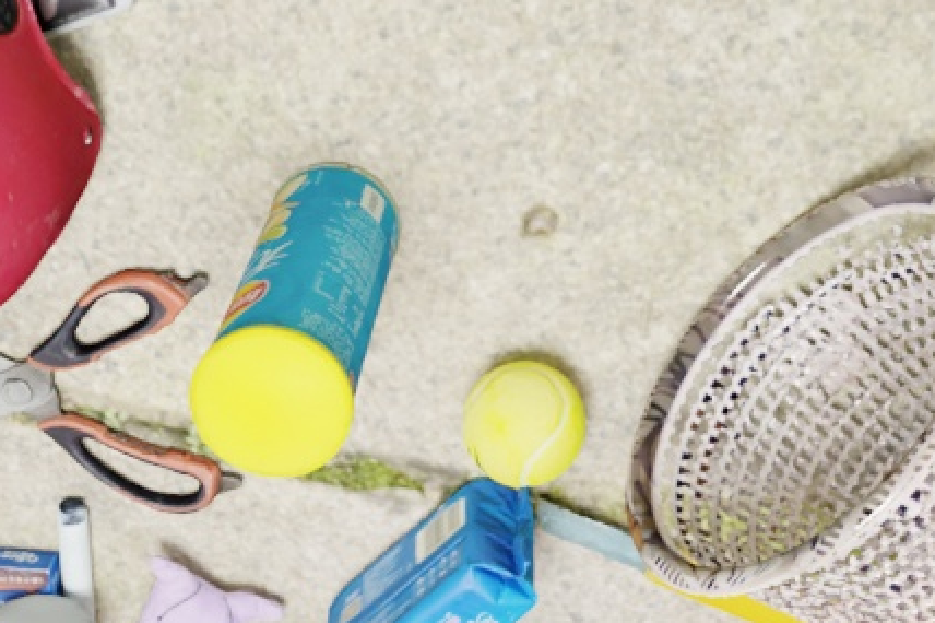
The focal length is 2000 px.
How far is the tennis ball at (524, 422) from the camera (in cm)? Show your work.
Edges: (524, 355), (524, 489)
True span parallel to the image plane: about 6.9 cm
Span in the image = 489 - 355 = 134 px
Distance = focal length * true span / span in the image = 2000 * 6.9 / 134 = 103.0 cm
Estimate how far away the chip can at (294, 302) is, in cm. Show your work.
Edges: (334, 163), (255, 476)
True span parallel to the image plane: about 15.2 cm
Span in the image = sqrt((334 - 255)^2 + (476 - 163)^2) = 323 px
Distance = focal length * true span / span in the image = 2000 * 15.2 / 323 = 94.1 cm
